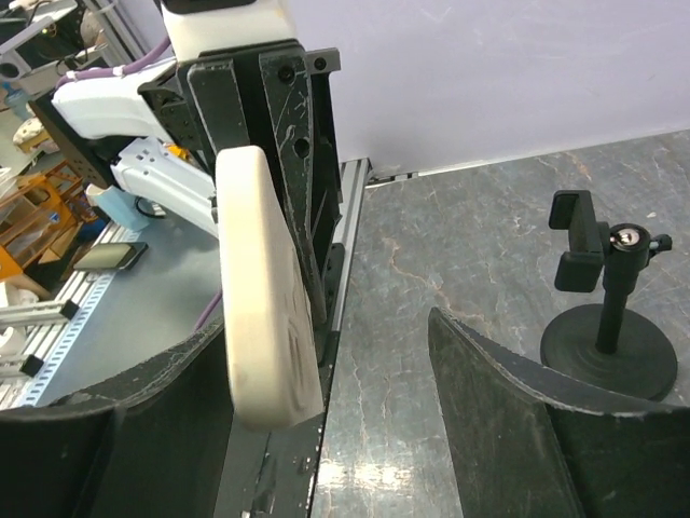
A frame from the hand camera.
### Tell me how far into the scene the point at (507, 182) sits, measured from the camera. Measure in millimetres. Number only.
610

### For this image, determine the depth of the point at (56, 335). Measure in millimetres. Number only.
723

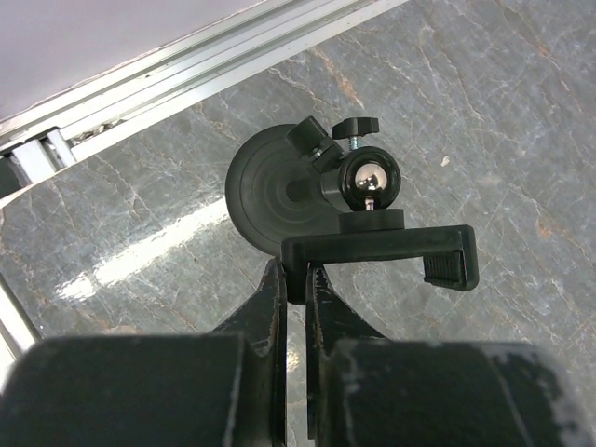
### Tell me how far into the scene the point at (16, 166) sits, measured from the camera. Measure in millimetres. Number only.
292

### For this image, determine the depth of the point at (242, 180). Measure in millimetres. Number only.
294

